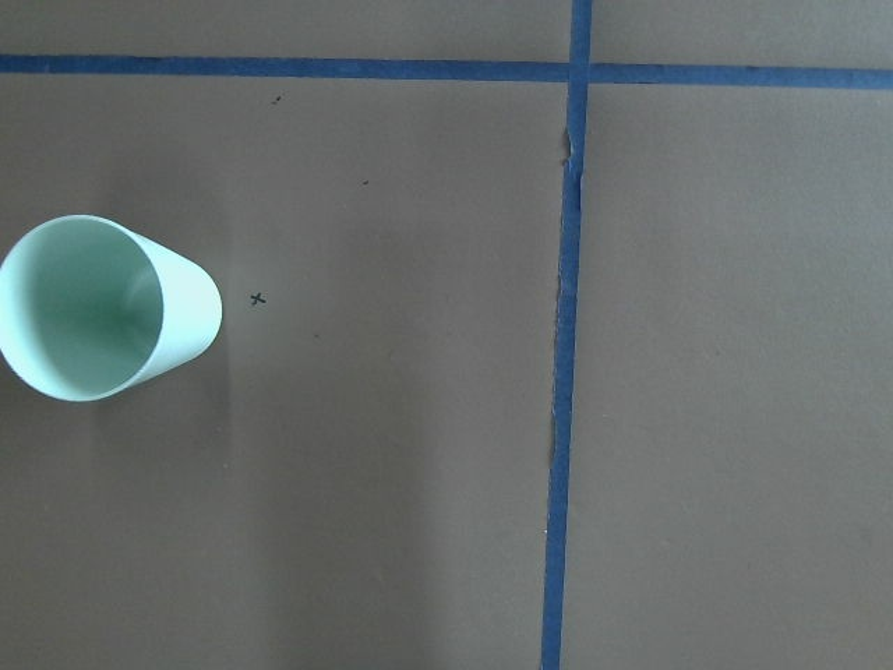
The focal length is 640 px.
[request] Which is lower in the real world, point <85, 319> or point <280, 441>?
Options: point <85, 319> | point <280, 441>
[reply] point <280, 441>
